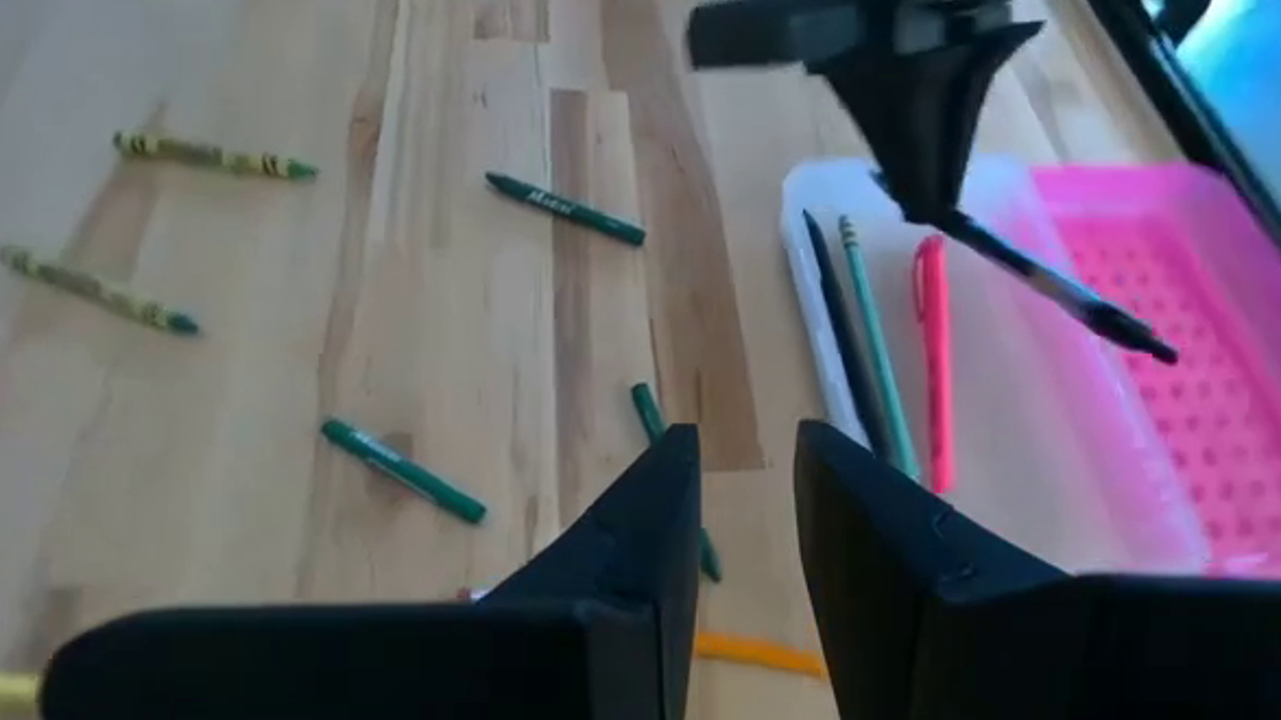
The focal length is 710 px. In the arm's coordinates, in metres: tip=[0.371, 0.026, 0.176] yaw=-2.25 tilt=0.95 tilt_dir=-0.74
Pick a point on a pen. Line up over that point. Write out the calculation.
Pen: at (932, 291)
Going straight down, the gripper lands at: (659, 656)
Offset right in the picture ≈ 0.132 m
Offset up in the picture ≈ 0.169 m
Picture right, in the arm's axes = (cos(yaw), sin(yaw)) = (cos(-2.25), sin(-2.25)) = (-0.628, -0.778)
Picture up, in the arm's axes = (-sin(yaw), cos(yaw)) = (0.778, -0.628)
Move = offset right × picture right + offset up × picture up = 0.132 × (-0.628, -0.778) + 0.169 × (0.778, -0.628) = (0.049, -0.209) m
New position = tip + move = (0.371, 0.026) + (0.049, -0.209) = (0.420, -0.183) m
Length of the move = √(0.049² + (-0.209)²) = 0.215 m
Lined up before the move (within 0.02 m)? 0.215 ≥ 0.02, so no
